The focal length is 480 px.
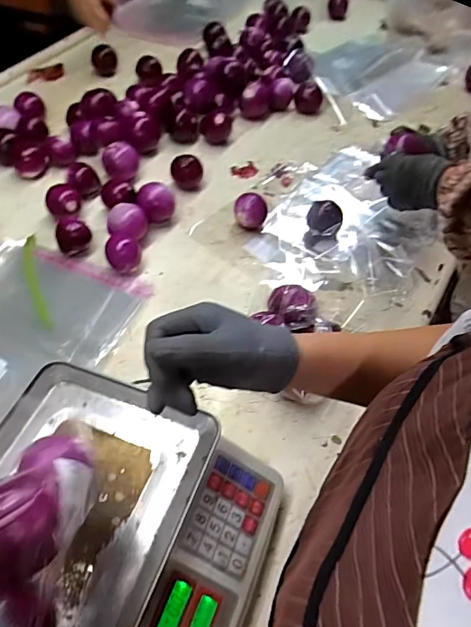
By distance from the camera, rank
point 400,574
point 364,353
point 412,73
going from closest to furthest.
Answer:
point 400,574 < point 364,353 < point 412,73

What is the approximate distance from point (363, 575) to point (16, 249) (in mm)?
828

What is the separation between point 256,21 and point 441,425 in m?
1.244

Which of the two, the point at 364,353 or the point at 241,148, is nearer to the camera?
the point at 364,353

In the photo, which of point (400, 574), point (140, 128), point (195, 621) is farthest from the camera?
point (140, 128)

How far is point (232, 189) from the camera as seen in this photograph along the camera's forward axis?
98.3 centimetres

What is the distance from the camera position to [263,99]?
109.0 centimetres

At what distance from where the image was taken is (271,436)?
652 mm

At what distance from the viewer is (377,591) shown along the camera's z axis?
0.212 meters

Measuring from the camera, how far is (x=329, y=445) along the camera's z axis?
643mm

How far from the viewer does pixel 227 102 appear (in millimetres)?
1061

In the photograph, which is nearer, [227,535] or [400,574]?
[400,574]

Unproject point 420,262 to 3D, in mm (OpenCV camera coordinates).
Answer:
(321, -87, 851)

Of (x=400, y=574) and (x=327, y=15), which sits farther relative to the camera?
(x=327, y=15)

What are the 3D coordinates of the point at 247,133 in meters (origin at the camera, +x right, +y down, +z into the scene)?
(0.026, -0.395, 1.070)

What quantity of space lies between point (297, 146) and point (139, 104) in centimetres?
35.2

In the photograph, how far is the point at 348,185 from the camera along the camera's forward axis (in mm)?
830

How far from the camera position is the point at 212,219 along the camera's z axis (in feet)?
3.002

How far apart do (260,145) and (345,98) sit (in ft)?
0.841

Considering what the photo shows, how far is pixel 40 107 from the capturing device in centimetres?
110.7

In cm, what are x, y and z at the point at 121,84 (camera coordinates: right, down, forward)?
(-30.7, -61.2, 130.3)

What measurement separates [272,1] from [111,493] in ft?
4.064

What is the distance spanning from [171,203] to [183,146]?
249mm
